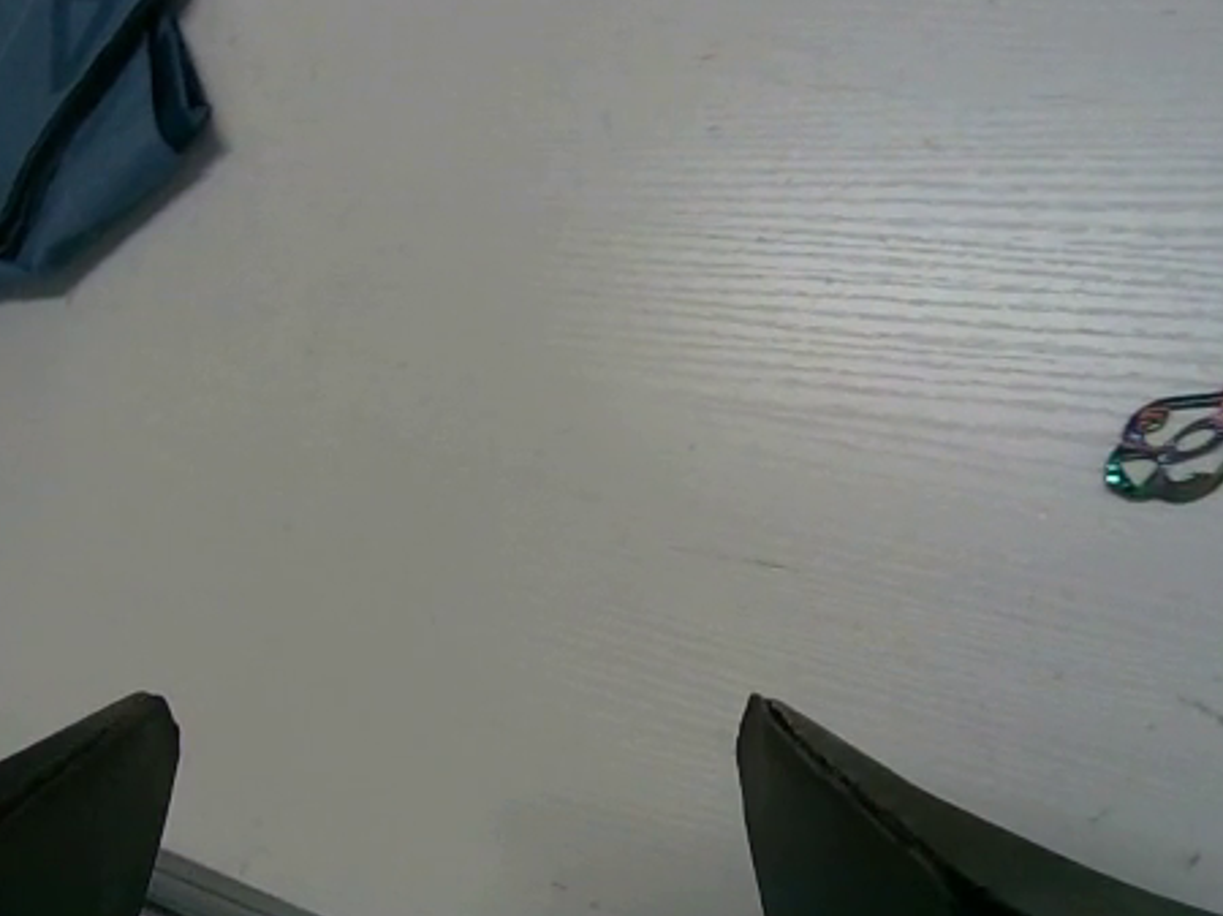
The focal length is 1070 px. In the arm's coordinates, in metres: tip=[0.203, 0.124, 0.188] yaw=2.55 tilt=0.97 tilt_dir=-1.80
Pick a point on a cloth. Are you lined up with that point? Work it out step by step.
Cloth: pixel (1, 93)
Spot straight below the gripper: (760, 653)
Offset right in the image ~ -0.311 m
Offset up in the image ~ 0.221 m
Image right, in the arm's axes = (cos(yaw), sin(yaw)) = (cos(2.55), sin(2.55)) = (-0.830, 0.558)
Image up, in the arm's axes = (-sin(yaw), cos(yaw)) = (-0.558, -0.830)
Move = offset right * image right + offset up * image up = -0.311 * (-0.830, 0.558) + 0.221 * (-0.558, -0.830) = (0.135, -0.357) m
Target = tip + move = (0.203, 0.124) + (0.135, -0.357) = (0.338, -0.233) m
Distance to move = sqrt(0.135**2 + (-0.357)**2) = 0.382 m
Lined up (within 0.02 m)? 0.382 >= 0.02, so no
